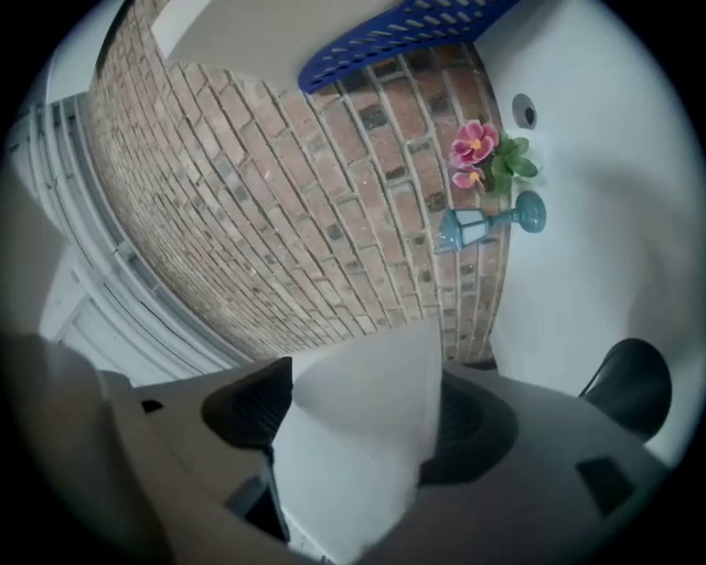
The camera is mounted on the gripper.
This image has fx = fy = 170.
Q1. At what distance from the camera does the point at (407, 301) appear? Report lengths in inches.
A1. approximately 19.4 inches

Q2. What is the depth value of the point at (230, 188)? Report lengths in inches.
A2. approximately 13.3 inches

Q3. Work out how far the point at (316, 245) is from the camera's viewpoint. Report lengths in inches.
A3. approximately 16.4 inches

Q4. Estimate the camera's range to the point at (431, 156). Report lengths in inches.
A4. approximately 9.6 inches

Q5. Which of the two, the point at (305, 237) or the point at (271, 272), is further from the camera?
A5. the point at (271, 272)

